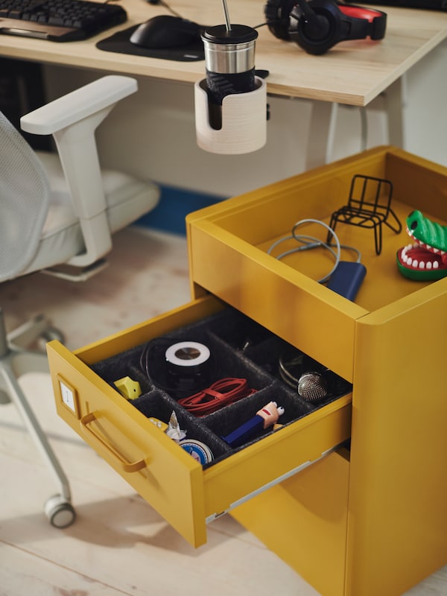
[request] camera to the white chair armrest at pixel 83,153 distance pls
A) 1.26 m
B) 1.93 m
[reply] B) 1.93 m
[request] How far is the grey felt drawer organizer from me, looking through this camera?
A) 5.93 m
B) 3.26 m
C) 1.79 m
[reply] C) 1.79 m
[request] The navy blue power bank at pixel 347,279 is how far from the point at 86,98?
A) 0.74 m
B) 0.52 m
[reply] B) 0.52 m
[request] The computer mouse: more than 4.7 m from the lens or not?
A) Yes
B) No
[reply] B) No
